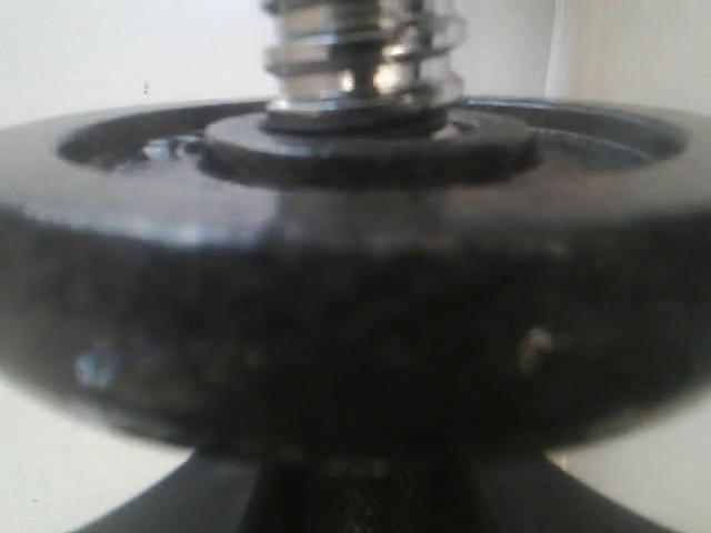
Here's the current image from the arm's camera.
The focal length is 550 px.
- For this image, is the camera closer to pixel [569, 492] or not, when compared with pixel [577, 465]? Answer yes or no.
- Yes
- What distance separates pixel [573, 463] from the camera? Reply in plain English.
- 6.6 inches from the camera.
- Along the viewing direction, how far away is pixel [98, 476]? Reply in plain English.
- Roughly 8.6 inches from the viewpoint.
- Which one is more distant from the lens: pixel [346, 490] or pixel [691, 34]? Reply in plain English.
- My answer is pixel [691, 34].
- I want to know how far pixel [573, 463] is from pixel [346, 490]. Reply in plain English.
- Estimated: 4.7 inches.
